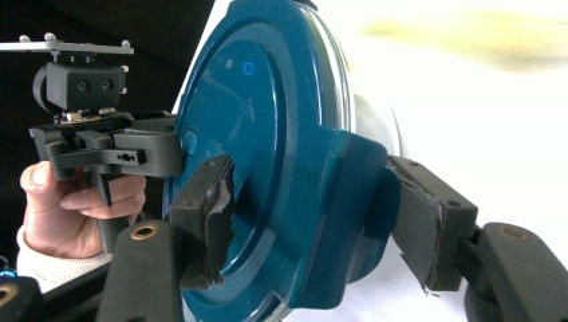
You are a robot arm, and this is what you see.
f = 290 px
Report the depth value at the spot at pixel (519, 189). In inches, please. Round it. 4 in.
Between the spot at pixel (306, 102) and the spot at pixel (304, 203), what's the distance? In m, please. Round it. 0.03 m.
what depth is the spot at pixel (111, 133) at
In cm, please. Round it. 19 cm.
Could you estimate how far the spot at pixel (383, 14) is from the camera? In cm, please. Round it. 17 cm.
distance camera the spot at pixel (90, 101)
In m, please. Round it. 0.20 m.
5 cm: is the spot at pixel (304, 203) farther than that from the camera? Yep.
